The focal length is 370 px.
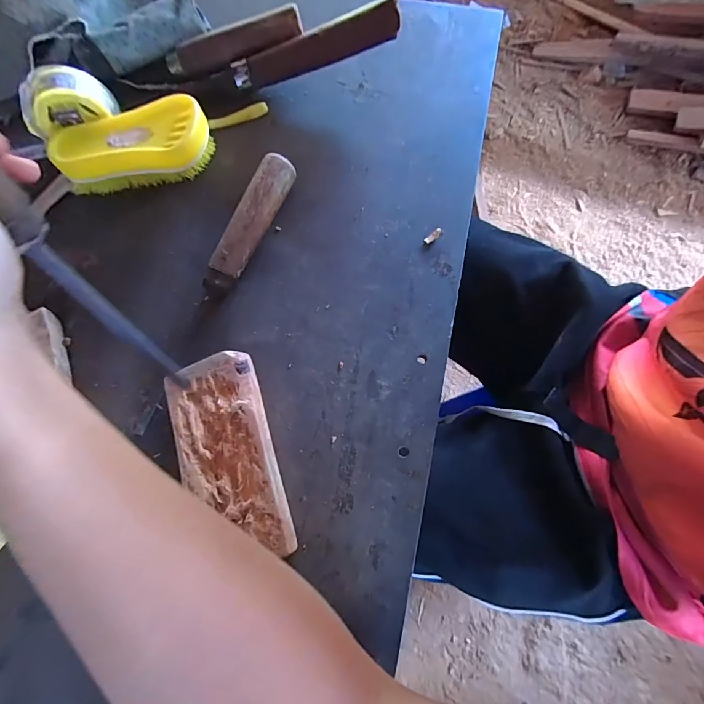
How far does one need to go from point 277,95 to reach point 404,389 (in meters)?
0.300

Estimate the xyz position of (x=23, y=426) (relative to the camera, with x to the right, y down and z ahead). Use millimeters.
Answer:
(-115, 26, 131)

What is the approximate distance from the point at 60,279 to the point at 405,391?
0.212m

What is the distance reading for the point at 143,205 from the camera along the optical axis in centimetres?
32.9

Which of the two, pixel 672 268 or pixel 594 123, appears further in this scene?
pixel 594 123

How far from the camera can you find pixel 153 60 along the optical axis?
1.140 feet

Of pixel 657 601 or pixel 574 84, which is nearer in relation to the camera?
pixel 657 601

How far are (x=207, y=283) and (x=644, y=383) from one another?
1.222ft

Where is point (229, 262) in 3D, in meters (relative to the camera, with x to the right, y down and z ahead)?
(-0.094, -0.068, 0.286)

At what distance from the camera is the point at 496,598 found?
1.252 feet

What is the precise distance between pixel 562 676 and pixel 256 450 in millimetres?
1022

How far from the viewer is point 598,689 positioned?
0.818 m

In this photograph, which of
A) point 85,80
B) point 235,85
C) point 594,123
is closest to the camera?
point 85,80

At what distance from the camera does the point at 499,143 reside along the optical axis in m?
1.267

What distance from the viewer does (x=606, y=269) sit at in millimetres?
1101

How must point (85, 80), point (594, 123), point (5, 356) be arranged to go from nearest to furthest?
point (5, 356), point (85, 80), point (594, 123)

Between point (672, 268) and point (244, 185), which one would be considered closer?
point (244, 185)

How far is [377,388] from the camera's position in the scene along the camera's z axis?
10.90 inches

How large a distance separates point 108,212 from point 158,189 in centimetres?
4.7

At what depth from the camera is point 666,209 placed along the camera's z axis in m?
1.143

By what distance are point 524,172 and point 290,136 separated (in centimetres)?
114.5

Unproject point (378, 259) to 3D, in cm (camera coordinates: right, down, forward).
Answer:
(2.2, -7.6, 30.8)

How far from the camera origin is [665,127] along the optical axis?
1.180 meters
